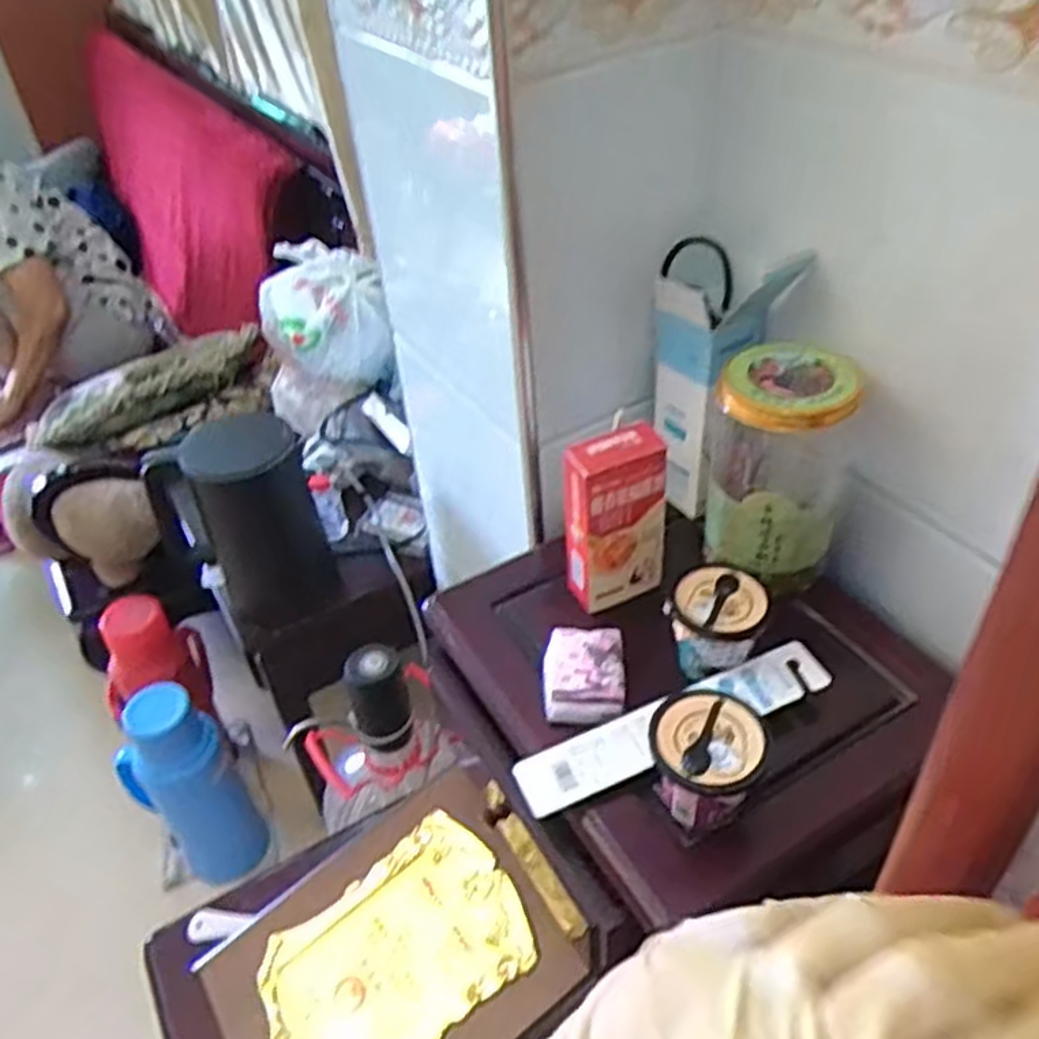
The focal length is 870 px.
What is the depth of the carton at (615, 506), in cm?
67.4
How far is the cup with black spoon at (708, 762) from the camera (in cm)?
55.6
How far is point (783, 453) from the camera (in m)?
0.631
